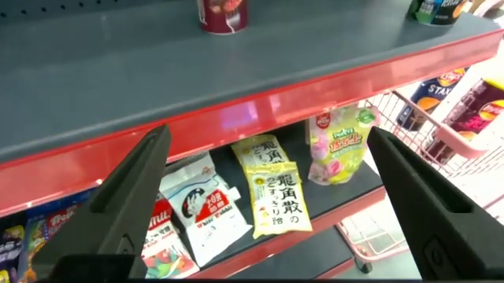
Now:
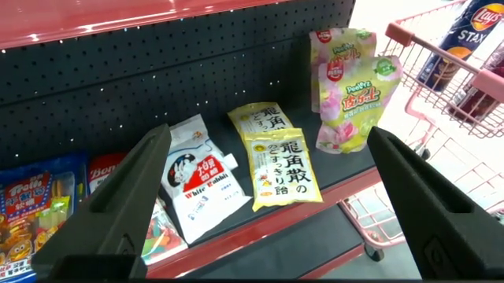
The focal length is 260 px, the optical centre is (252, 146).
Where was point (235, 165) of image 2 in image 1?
[238, 196]
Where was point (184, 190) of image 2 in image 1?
[196, 221]
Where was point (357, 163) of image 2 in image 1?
[345, 193]
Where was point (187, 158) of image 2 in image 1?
[197, 192]
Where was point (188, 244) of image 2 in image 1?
[200, 267]
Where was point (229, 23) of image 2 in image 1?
hidden
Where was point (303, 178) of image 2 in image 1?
[296, 209]
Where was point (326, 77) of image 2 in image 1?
[316, 125]
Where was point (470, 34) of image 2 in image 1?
[438, 88]
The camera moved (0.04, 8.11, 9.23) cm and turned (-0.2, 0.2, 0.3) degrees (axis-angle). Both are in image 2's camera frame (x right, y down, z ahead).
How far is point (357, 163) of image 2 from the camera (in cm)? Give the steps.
Same point in image 1: (345, 193)
Lens distortion: small
With the camera's turn undone = (345, 193) rotated by (0.2, -0.2, -0.3) degrees = (344, 192)
Shift in y = 192 - 163 = 29 px
Pixels from centre = 192 - 146 = 46 px
Depth = (focal length × move down - pixels from centre × move ahead) / shift = (260 × 8.11 - 46 × 9.23) / 29 = (2108.6 - 424.58) / 29 = 1684.02 / 29 = 58.1 cm
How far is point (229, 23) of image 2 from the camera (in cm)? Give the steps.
Same point in image 1: hidden, so can't triangulate
Estimated depth ≈ 51.2 cm
